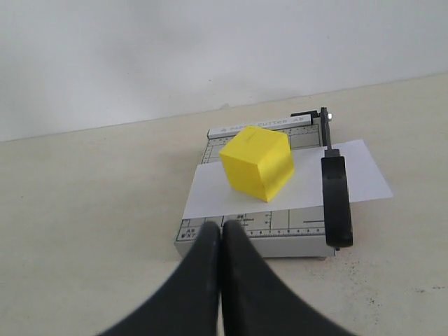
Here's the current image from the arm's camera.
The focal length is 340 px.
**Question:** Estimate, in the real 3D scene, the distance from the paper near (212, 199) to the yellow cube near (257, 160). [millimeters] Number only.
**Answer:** 98

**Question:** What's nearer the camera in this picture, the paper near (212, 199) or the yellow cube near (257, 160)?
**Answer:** yellow cube

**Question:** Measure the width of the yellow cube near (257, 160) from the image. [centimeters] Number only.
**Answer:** 8.4

